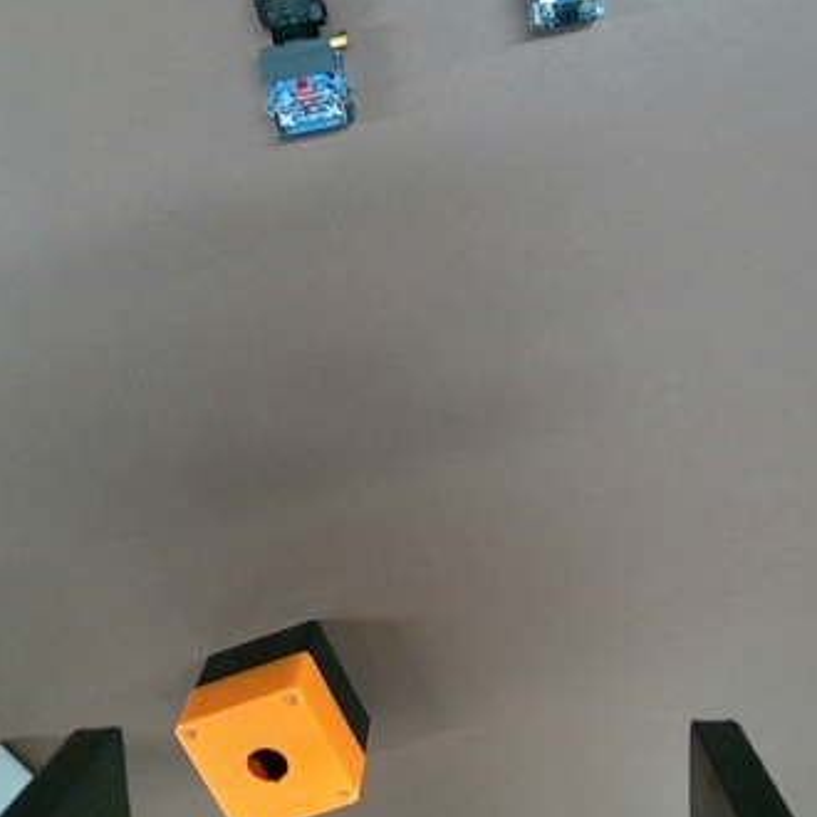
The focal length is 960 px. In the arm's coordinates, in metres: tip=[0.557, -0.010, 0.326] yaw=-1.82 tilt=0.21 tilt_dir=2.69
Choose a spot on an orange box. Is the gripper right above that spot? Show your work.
Orange box: at (276, 724)
Spot straight below the gripper: (470, 305)
Gap right in the image ≈ -0.099 m
Gap up in the image ≈ -0.205 m
Image right, in the arm's axes = (cos(yaw), sin(yaw)) = (cos(-1.82), sin(-1.82)) = (-0.247, -0.969)
Image up, in the arm's axes = (-sin(yaw), cos(yaw)) = (0.969, -0.247)
Move = gap right × image right + gap up × image up = -0.099 × (-0.247, -0.969) + (-0.205) × (0.969, -0.247) = (-0.174, 0.147) m
Goal = tip + move = (0.557, -0.010) + (-0.174, 0.147) = (0.383, 0.137) m
Length of the move = √((-0.174)² + 0.147²) = 0.228 m
Lined up (within 0.02 m)? 0.228 ≥ 0.02, so no
